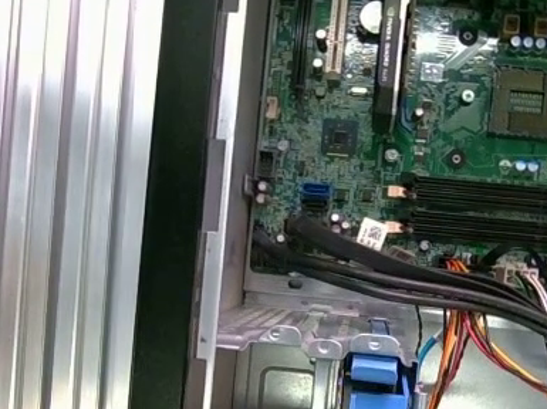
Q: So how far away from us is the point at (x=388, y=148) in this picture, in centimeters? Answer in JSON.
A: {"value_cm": 33.9}
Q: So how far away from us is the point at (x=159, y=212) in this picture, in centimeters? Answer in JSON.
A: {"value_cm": 19.4}
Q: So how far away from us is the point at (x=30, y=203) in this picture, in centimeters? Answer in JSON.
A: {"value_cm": 39.4}
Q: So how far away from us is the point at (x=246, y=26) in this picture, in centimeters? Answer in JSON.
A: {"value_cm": 20.7}
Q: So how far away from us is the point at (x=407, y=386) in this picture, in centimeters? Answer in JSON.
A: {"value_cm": 19.8}
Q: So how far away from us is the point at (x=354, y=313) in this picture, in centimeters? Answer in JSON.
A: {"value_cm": 33.7}
